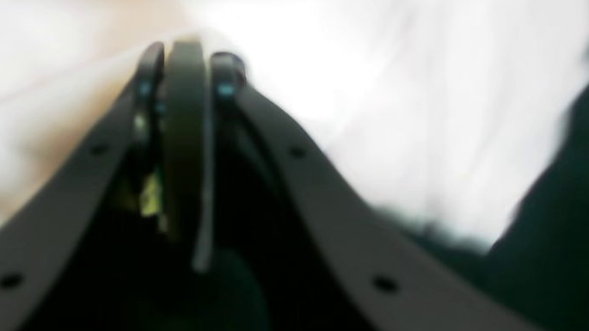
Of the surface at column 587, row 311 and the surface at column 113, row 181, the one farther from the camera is the surface at column 587, row 311.
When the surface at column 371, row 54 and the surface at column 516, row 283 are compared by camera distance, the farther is the surface at column 516, row 283.
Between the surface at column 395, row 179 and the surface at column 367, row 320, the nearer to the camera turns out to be the surface at column 367, row 320.
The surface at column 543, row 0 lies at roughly 0.18 meters from the camera.
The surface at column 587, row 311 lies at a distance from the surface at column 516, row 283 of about 0.03 meters.
